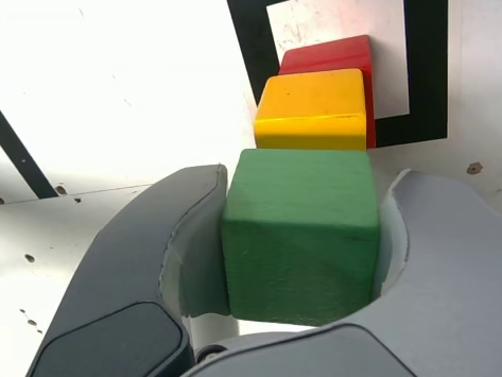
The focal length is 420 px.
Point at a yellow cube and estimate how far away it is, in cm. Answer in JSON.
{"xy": [291, 121], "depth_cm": 14.0}
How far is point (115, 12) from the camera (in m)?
0.217
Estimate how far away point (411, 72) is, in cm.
20.5
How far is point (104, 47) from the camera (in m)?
0.230
